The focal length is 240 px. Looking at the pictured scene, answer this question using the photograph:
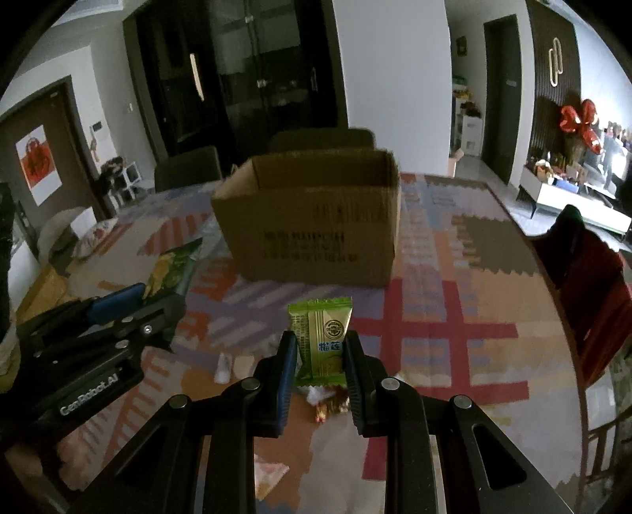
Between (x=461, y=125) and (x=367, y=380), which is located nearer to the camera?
(x=367, y=380)

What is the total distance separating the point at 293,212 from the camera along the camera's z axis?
267mm

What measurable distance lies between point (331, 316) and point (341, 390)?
148 mm

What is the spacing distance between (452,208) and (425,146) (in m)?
0.985

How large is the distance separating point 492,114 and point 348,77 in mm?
2541

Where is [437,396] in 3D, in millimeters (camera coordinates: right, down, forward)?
(127, 133, 216)

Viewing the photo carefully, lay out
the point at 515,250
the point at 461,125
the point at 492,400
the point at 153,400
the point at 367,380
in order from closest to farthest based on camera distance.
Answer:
the point at 367,380, the point at 492,400, the point at 153,400, the point at 515,250, the point at 461,125

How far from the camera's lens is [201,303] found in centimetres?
35.6

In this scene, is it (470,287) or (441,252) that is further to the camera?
(441,252)

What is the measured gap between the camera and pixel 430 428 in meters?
0.061

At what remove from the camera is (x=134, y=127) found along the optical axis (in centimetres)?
130.0

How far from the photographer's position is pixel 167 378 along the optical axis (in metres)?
0.263

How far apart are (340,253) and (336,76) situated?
1.232m

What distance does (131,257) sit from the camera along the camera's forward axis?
0.497 meters

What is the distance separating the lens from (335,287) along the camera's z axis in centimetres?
34.7

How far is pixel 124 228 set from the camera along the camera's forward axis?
25.92 inches

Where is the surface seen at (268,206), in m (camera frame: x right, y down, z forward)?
(-0.059, -0.076, 0.268)

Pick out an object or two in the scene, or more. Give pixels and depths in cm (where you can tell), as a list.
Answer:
- tablecloth (454,328): 27.0 cm
- cracker packet (174,269): 14.9 cm
- small light green candy packet (322,336): 11.4 cm
- red chair (593,285)
- open brown cardboard box (312,222): 27.3 cm
